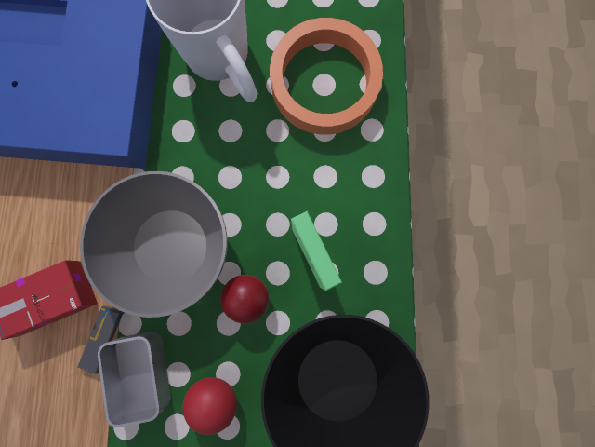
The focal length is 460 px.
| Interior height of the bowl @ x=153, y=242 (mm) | 47 |
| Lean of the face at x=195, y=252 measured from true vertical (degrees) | 90 |
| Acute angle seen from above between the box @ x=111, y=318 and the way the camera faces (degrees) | 20 |
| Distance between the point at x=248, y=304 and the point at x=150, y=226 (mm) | 116 |
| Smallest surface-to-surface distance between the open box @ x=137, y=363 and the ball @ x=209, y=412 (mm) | 16 |
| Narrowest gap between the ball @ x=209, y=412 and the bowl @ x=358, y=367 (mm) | 36 |
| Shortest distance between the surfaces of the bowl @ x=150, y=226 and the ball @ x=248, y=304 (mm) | 9 |
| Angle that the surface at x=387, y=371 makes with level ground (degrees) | 68 |
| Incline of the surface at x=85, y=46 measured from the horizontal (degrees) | 0 |
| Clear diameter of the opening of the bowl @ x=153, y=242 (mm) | 108 |
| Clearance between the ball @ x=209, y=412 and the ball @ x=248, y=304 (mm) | 47 |
